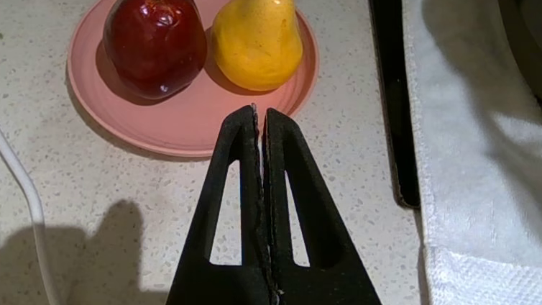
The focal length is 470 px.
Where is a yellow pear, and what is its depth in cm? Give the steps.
Pixel: (254, 32)
Endpoints: (212, 37), (298, 32)
Size in pixels = sqrt((298 - 212)^2 + (37 - 32)^2) = 86 px
True size: about 6.5 cm
Depth = focal length * true size / size in pixels = 470 * 6.5 / 86 = 35.5 cm
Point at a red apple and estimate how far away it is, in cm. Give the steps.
Pixel: (154, 41)
Endpoints: (112, 61), (198, 12)
Size in pixels = sqrt((198 - 112)^2 + (61 - 12)^2) = 99 px
True size: about 6.9 cm
Depth = focal length * true size / size in pixels = 470 * 6.9 / 99 = 32.8 cm
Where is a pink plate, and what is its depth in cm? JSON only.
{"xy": [170, 127], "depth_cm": 36.1}
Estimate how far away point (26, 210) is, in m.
0.325
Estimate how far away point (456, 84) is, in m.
0.392
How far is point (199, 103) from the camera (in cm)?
37.4
